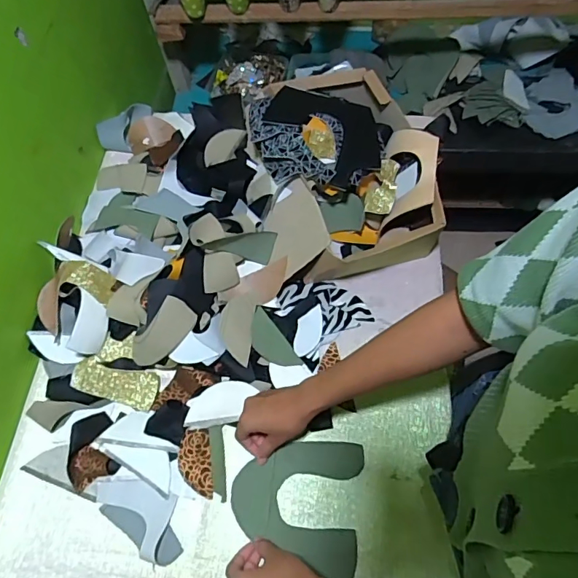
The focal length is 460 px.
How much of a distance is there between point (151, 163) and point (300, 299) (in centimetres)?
36.1

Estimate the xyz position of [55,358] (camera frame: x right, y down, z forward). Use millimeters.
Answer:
(-337, 99, 678)

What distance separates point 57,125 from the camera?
716mm

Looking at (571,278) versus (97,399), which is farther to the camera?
(97,399)

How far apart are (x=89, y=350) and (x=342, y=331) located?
0.366 meters

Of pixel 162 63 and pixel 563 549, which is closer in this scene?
pixel 563 549

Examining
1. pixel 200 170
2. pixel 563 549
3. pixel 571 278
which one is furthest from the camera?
pixel 200 170

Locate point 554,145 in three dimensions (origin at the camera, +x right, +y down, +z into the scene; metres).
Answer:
(0.584, -0.317, 0.994)

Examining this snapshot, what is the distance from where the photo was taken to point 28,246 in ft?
2.167

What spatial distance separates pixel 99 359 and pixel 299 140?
43.5 cm

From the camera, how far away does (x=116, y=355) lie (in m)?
0.676

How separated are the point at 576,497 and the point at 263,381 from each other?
0.454 meters

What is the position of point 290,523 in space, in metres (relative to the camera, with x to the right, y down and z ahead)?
(0.002, 0.291, 0.606)

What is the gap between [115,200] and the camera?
31.81 inches

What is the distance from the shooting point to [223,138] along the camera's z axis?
2.513 feet

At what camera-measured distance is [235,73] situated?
3.366 ft

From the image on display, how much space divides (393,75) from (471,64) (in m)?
0.183

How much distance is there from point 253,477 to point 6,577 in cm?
32.1

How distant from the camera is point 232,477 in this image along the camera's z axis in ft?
2.039

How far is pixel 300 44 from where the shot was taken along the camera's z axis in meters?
1.209

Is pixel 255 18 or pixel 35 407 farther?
pixel 255 18

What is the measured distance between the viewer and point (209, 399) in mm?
655

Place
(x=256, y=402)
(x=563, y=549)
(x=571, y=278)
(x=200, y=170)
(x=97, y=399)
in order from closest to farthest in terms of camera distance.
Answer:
(x=563, y=549)
(x=571, y=278)
(x=256, y=402)
(x=97, y=399)
(x=200, y=170)
